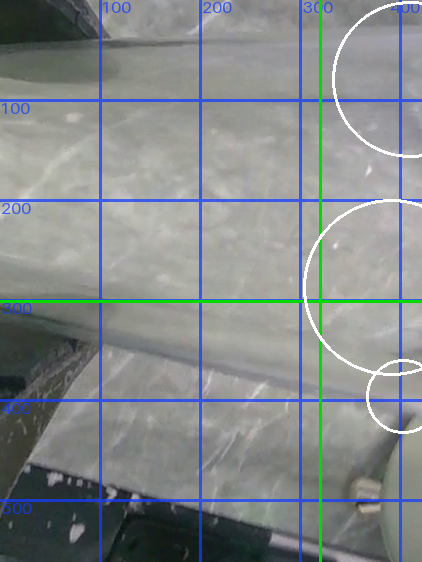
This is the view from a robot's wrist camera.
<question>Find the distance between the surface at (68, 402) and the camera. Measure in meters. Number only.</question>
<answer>0.382</answer>
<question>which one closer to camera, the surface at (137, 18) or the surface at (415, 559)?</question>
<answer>surface at (137, 18)</answer>
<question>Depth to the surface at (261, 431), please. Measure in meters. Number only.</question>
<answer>0.446</answer>
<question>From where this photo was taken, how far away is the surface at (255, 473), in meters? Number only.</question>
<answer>0.452</answer>
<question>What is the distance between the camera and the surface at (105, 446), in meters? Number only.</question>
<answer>0.399</answer>
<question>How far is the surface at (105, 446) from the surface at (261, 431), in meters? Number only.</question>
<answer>0.115</answer>
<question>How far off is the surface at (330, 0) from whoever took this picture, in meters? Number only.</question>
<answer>0.397</answer>
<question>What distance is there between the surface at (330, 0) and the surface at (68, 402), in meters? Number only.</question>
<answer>0.322</answer>
